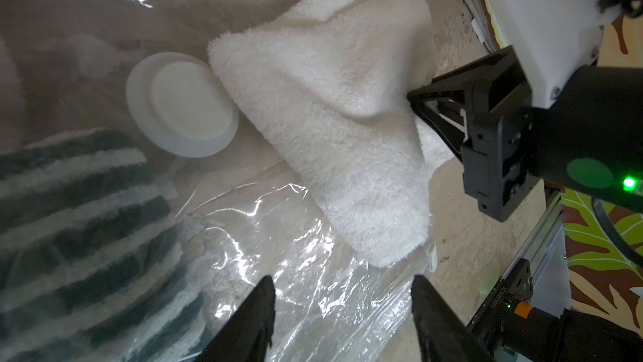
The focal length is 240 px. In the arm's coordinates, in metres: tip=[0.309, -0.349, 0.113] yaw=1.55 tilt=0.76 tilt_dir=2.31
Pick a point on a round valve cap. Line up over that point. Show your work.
Round valve cap: pixel (181, 103)
Spot straight below the gripper: (269, 229)
Offset right in the picture ≈ -0.054 m
Offset up in the picture ≈ 0.074 m
Picture right, in the arm's axes = (cos(yaw), sin(yaw)) = (cos(1.55), sin(1.55)) = (0.021, 1.000)
Picture up, in the arm's axes = (-sin(yaw), cos(yaw)) = (-1.000, 0.021)
Move = offset right × picture right + offset up × picture up = -0.054 × (0.021, 1.000) + 0.074 × (-1.000, 0.021) = (-0.075, -0.052) m
Target = tip + move = (0.309, -0.349) + (-0.075, -0.052) = (0.234, -0.401) m
Distance to move = √((-0.075)² + (-0.052)²) = 0.091 m
Lined up before the move (within 0.02 m)? 0.091 ≥ 0.02, so no
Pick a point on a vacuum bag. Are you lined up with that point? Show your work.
Vacuum bag: pixel (302, 239)
Spot straight below the gripper: (269, 229)
Offset right in the picture ≈ 0.026 m
Offset up in the picture ≈ -0.011 m
Picture right, in the arm's axes = (cos(yaw), sin(yaw)) = (cos(1.55), sin(1.55)) = (0.021, 1.000)
Picture up, in the arm's axes = (-sin(yaw), cos(yaw)) = (-1.000, 0.021)
Move = offset right × picture right + offset up × picture up = 0.026 × (0.021, 1.000) + (-0.011) × (-1.000, 0.021) = (0.012, 0.026) m
Target = tip + move = (0.309, -0.349) + (0.012, 0.026) = (0.321, -0.323) m
Distance to move = √(0.012² + 0.026²) = 0.029 m
Lined up (within 0.02 m)? 0.029 ≥ 0.02, so no
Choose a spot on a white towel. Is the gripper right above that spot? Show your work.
White towel: pixel (328, 118)
Spot straight below the gripper: (269, 229)
Offset right in the picture ≈ 0.022 m
Offset up in the picture ≈ 0.071 m
Picture right, in the arm's axes = (cos(yaw), sin(yaw)) = (cos(1.55), sin(1.55)) = (0.021, 1.000)
Picture up, in the arm's axes = (-sin(yaw), cos(yaw)) = (-1.000, 0.021)
Move = offset right × picture right + offset up × picture up = 0.022 × (0.021, 1.000) + 0.071 × (-1.000, 0.021) = (-0.071, 0.023) m
Target = tip + move = (0.309, -0.349) + (-0.071, 0.023) = (0.238, -0.326) m
Distance to move = √((-0.071)² + 0.023²) = 0.075 m
Lined up (within 0.02 m)? 0.075 ≥ 0.02, so no
